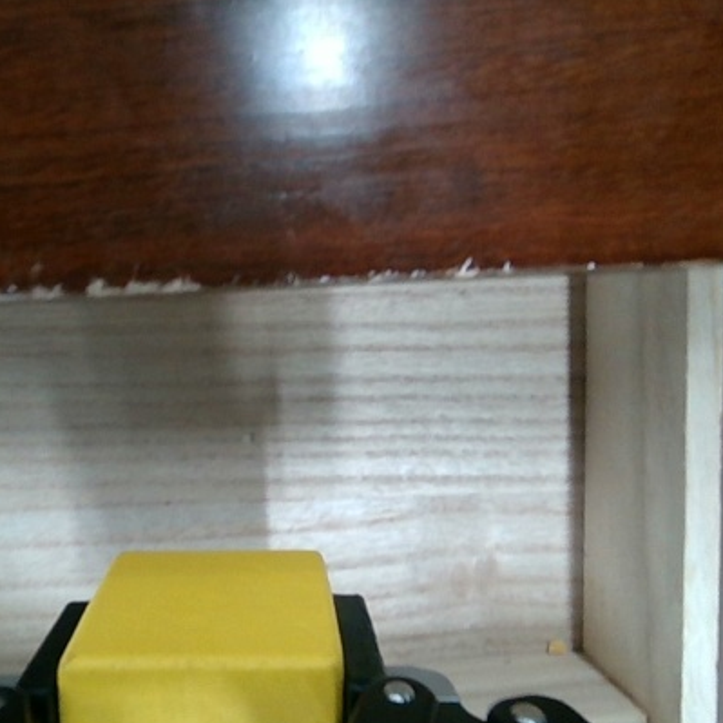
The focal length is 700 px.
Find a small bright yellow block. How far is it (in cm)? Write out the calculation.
Pixel: (202, 671)
Opposite edges: (58, 679), (341, 679)
Apparent size = 341 - 58 = 283 px
Physical size ≈ 4.9 cm
Depth = focal length × physical size / apparent size = 700 × 4.9 / 283 = 12.1 cm
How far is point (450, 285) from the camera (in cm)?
22.1
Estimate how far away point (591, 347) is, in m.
0.217
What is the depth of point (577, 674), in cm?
21.5
